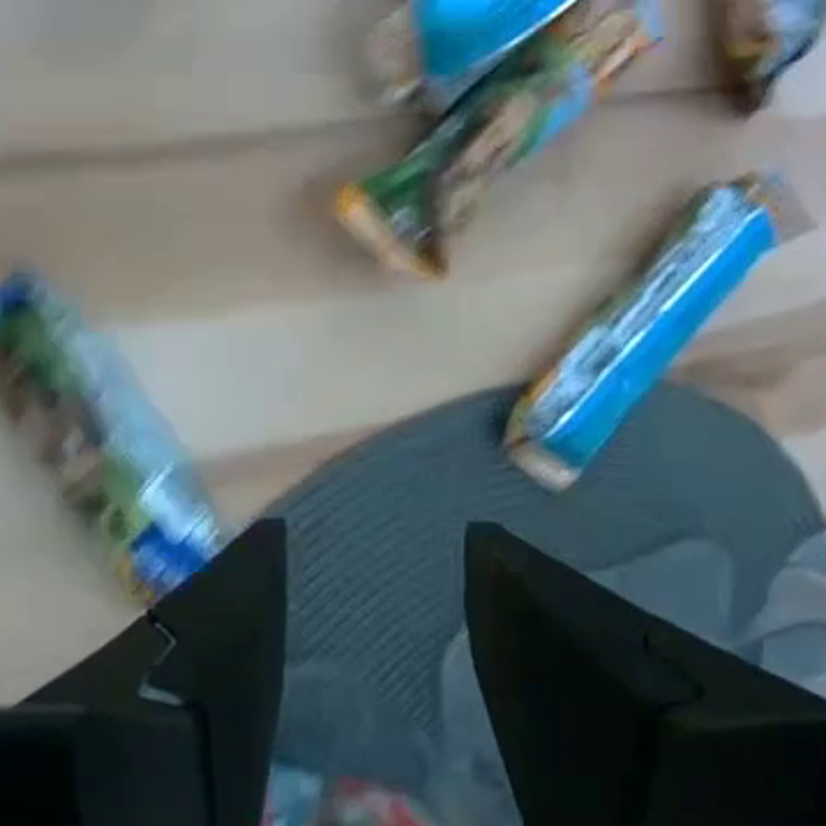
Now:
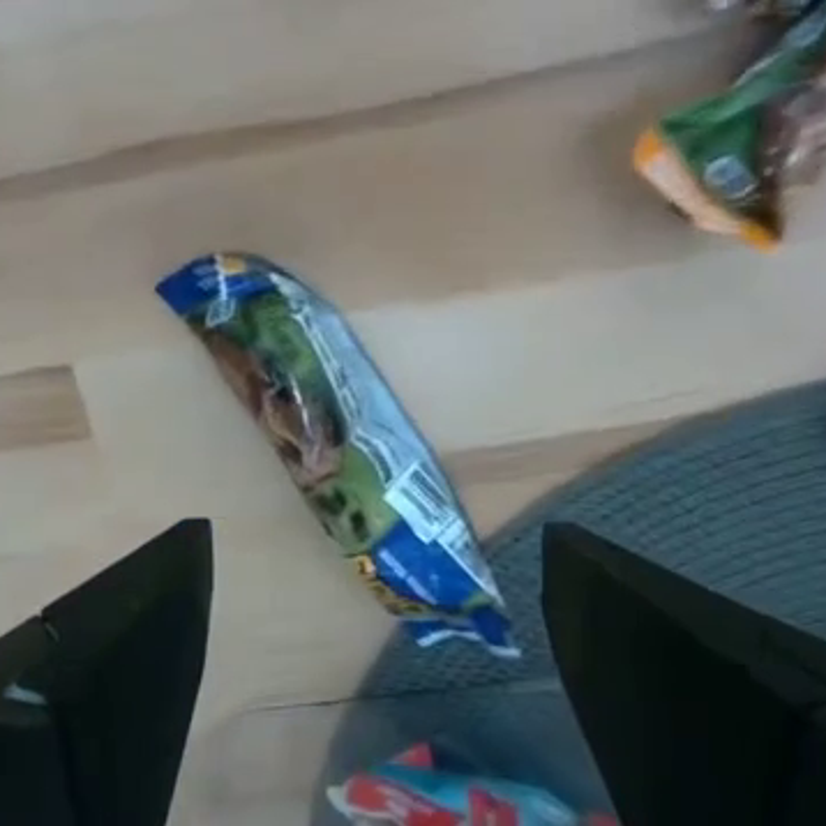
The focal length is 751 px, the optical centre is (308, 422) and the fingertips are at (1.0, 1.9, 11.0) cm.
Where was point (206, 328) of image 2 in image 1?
out of view
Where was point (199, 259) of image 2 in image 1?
out of view
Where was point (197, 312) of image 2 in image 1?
out of view
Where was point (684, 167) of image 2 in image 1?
[374, 215]
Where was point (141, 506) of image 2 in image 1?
out of view
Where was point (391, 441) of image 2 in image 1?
[145, 447]
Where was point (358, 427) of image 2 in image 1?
[114, 435]
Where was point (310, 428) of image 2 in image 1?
[68, 437]
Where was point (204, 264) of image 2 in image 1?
out of view
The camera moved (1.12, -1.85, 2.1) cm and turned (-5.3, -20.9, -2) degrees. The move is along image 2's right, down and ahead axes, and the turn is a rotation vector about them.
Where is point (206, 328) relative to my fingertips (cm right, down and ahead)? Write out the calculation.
Match in image 1: out of view, so can't triangulate
Depth by eye: about 18.4 cm
Right of the camera = (x - centre x) * depth / focal length = (206 - 308) * 18.4 / 751 = -2.5 cm
Down from the camera = (y - centre y) * depth / focal length = (328 - 422) * 18.4 / 751 = -2.3 cm
From the fingertips = (right, down, depth) - fingertips = (-2.5, -2.3, 18.4) - (1.0, 1.9, 11.0) = (-3.5, -4.2, 7.4) cm
Would the fingertips close on that exact spot? no
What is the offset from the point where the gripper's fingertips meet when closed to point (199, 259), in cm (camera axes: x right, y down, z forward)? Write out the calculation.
Match in image 1: out of view, so can't triangulate
Depth by eye: about 18.1 cm
Right of the camera = (x - centre x) * depth / focal length = (199 - 308) * 18.1 / 751 = -2.6 cm
Down from the camera = (y - centre y) * depth / focal length = (259 - 422) * 18.1 / 751 = -3.9 cm
From the fingertips = (right, down, depth) - fingertips = (-2.6, -3.9, 18.1) - (1.0, 1.9, 11.0) = (-3.6, -5.8, 7.1) cm
Would the fingertips close on that exact spot? no
